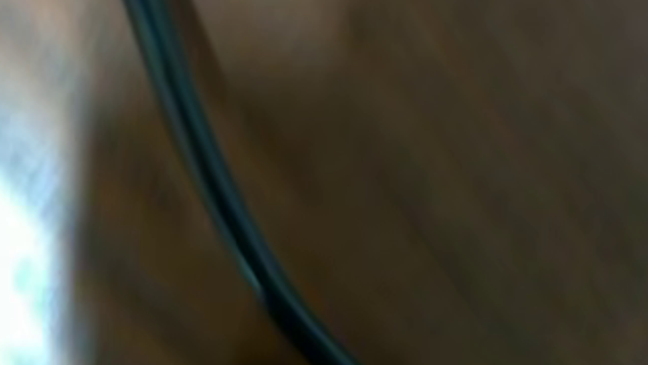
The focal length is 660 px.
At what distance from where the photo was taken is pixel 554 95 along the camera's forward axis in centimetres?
9.6

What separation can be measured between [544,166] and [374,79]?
0.029m

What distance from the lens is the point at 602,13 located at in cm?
9.5

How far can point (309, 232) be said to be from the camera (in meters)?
0.094

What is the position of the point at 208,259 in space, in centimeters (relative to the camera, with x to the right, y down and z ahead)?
(-1.6, 1.1, 9.1)

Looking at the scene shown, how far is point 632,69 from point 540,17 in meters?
0.017

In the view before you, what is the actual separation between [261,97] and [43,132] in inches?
1.14

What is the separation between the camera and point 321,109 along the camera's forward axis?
90mm

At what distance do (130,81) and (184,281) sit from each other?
0.029 metres

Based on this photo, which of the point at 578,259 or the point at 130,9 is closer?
the point at 130,9

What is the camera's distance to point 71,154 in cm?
8.4

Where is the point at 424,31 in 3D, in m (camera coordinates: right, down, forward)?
(0.013, -0.021, 0.090)

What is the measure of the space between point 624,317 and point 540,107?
0.038 metres

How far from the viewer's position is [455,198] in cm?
9.7

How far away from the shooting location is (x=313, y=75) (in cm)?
8.8

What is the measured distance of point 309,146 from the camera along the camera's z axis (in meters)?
0.091

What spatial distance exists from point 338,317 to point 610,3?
5.9cm

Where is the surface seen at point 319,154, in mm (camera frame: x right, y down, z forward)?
(-1, -4, 91)

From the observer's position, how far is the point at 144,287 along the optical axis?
0.297 feet
